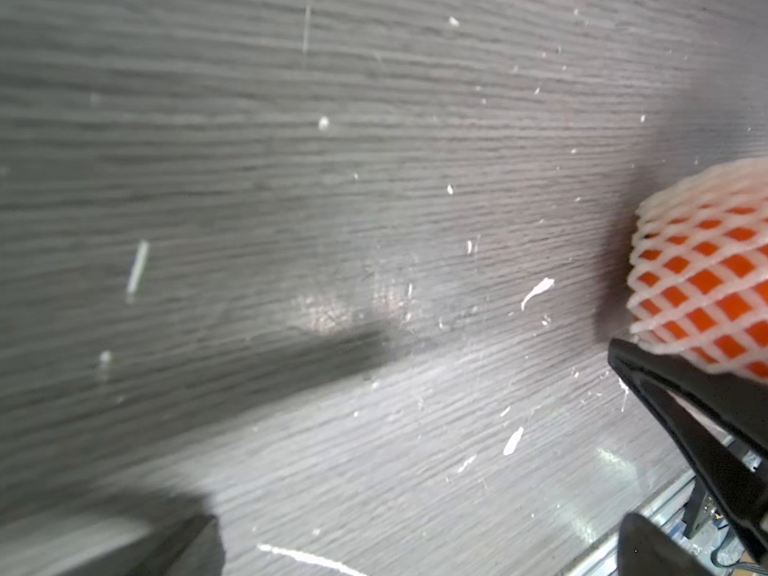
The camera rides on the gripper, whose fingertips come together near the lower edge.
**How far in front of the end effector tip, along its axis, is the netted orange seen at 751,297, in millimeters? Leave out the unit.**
50

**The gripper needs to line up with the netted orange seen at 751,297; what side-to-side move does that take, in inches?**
right by 4

